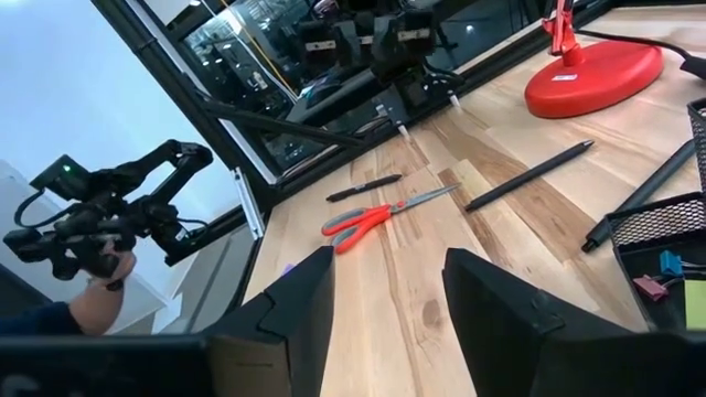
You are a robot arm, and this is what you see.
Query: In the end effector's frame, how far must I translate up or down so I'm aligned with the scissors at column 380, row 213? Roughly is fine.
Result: down: 13 cm
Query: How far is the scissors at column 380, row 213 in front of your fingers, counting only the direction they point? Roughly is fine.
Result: 34 cm
